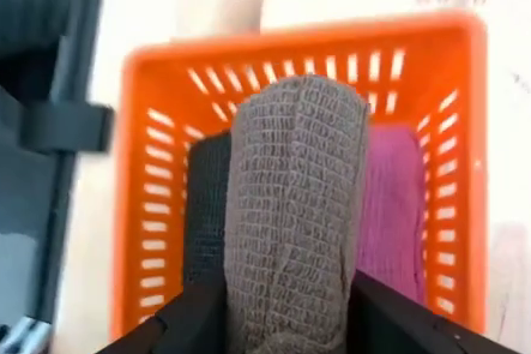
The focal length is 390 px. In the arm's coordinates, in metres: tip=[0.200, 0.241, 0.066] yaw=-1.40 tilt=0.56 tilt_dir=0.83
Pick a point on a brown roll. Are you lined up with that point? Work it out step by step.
Brown roll: pixel (291, 226)
Spot straight below the gripper: (279, 282)
Error right in the picture ≈ 0.012 m
Error up in the picture ≈ 0.014 m
Picture right, in the arm's axes = (cos(yaw), sin(yaw)) = (cos(-1.40), sin(-1.40)) = (0.170, -0.985)
Picture up, in the arm's axes = (-sin(yaw), cos(yaw)) = (0.985, 0.170)
Move = error right × picture right + error up × picture up = 0.012 × (0.170, -0.985) + 0.014 × (0.985, 0.170) = (0.016, -0.009) m
Target = tip + move = (0.200, 0.241) + (0.016, -0.009) = (0.216, 0.232) m
Length of the move = √(0.016² + (-0.009)²) = 0.018 m
Lined up (within 0.02 m)? 0.018 < 0.02, so yes
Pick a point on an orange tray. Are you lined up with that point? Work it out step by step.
Orange tray: pixel (457, 178)
Spot straight below the gripper: (279, 282)
Error right in the picture ≈ 0.049 m
Error up in the picture ≈ 0.030 m
Picture right, in the arm's axes = (cos(yaw), sin(yaw)) = (cos(-1.40), sin(-1.40)) = (0.170, -0.985)
Picture up, in the arm's axes = (-sin(yaw), cos(yaw)) = (0.985, 0.170)
Move = error right × picture right + error up × picture up = 0.049 × (0.170, -0.985) + 0.030 × (0.985, 0.170) = (0.038, -0.043) m
Target = tip + move = (0.200, 0.241) + (0.038, -0.043) = (0.238, 0.198) m
Length of the move = √(0.038² + (-0.043)²) = 0.057 m
Lined up (within 0.02 m)? 0.057 ≥ 0.02, so no
